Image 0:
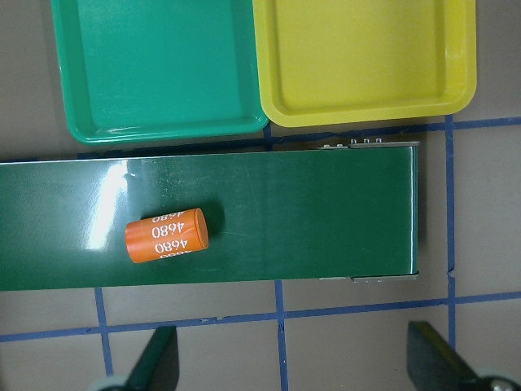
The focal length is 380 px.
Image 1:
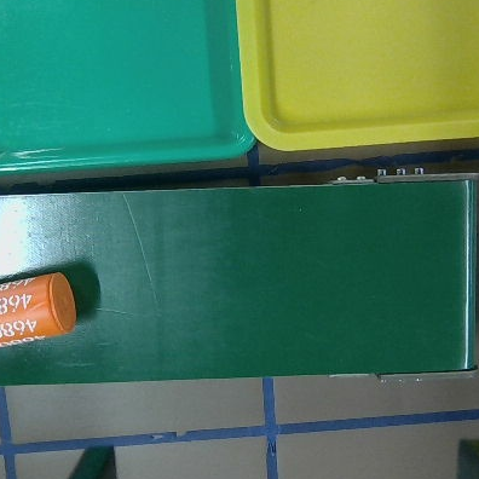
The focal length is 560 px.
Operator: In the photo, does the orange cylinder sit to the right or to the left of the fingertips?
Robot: left
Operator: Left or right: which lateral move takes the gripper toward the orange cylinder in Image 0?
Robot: left
